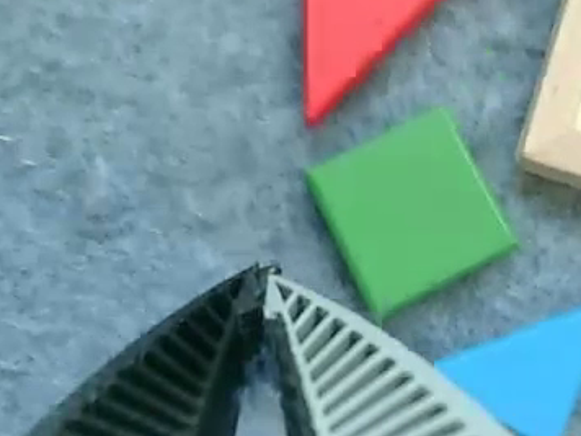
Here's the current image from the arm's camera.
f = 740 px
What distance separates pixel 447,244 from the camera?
6 inches or so.
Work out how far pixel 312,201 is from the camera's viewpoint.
It's about 7 inches away.
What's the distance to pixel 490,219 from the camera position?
Approximately 6 inches.
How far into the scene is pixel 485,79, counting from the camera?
7 inches or so.
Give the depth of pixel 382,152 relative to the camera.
About 6 inches from the camera.
